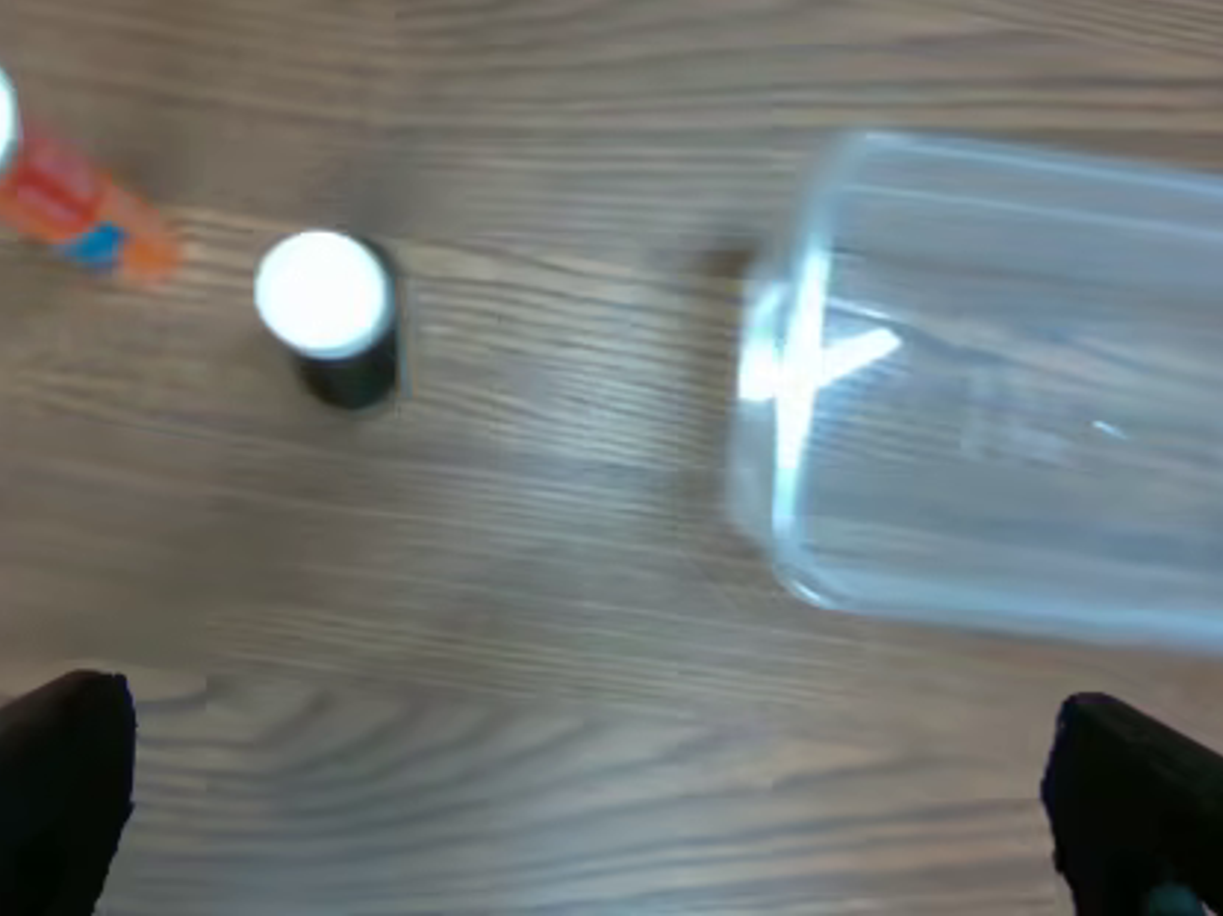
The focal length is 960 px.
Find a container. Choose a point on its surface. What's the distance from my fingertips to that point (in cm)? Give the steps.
Where the fingertips would meet: pixel (578, 727), depth ≈ 9.5 cm
Container: pixel (1130, 390), depth ≈ 37.2 cm
Ahead = object depth − fingertip depth = 37.2 − 9.5 = 27.7 cm
Right of the fingertips ≈ 21.3 cm
Down from the fingertips ≈ -3.3 cm
Straight-line distance = √(ahead² + right² + down²) = √(27.7² + 21.3² + (-3.3)²) = 35.1 cm
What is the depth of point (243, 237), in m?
0.34
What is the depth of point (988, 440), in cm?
36.4
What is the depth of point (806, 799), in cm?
34.7
